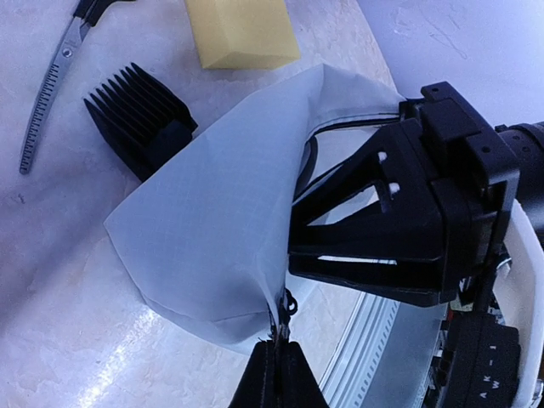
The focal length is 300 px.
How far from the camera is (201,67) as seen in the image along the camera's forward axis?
7.59 inches

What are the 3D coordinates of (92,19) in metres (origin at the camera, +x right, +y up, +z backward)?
(-0.106, 0.108, -0.130)

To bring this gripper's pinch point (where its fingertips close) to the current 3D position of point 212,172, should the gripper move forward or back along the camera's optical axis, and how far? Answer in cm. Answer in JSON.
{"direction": "forward", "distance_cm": 2.9}

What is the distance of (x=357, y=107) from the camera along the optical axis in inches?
6.45

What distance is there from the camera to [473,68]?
1.528 feet

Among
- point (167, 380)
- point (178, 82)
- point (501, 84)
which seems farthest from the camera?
point (501, 84)

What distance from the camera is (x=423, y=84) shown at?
21.70 inches

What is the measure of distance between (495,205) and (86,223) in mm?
183

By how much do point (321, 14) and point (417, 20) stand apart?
28.0 centimetres

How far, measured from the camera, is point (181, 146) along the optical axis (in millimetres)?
170

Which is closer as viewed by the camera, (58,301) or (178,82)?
(58,301)

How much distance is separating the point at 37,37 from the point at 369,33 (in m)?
0.496

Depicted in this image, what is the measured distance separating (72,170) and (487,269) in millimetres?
202

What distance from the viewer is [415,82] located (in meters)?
0.557

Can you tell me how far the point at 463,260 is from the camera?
0.339ft

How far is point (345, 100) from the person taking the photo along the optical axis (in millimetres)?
160

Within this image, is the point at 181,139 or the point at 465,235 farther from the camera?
the point at 181,139

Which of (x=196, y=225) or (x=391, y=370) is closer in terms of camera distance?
(x=196, y=225)

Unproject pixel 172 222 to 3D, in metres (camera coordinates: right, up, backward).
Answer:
(-0.044, -0.008, -0.128)

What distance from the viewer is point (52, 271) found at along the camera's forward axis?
0.388ft

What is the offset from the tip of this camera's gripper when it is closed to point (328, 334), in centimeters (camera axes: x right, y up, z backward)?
(5.6, -8.3, -19.3)

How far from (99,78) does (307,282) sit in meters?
0.223

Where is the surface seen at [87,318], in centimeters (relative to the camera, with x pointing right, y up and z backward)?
(-9.7, -5.9, -12.9)

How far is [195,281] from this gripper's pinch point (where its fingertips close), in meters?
0.045

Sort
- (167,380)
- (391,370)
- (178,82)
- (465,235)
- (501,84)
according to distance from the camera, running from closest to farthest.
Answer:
(465,235), (167,380), (178,82), (391,370), (501,84)

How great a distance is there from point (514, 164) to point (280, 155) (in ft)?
0.290

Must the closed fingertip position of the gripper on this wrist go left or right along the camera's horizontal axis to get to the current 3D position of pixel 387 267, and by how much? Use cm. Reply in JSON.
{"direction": "right", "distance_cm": 4.9}
